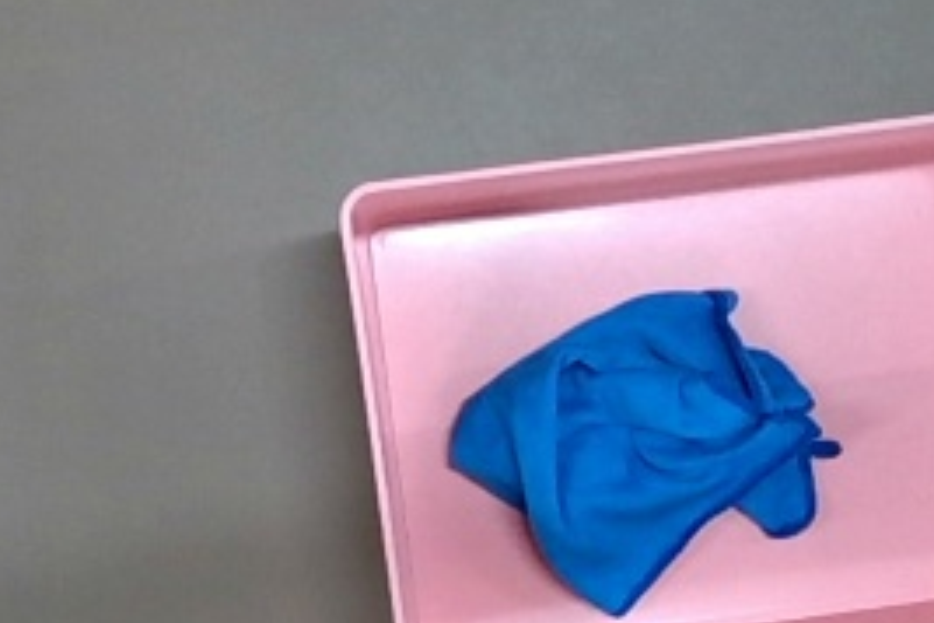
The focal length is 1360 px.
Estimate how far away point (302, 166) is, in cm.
64.6
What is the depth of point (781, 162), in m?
0.63
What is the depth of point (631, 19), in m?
0.64
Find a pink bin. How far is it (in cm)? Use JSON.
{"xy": [921, 260], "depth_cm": 65.8}
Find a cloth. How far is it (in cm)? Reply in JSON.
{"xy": [641, 425], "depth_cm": 63.6}
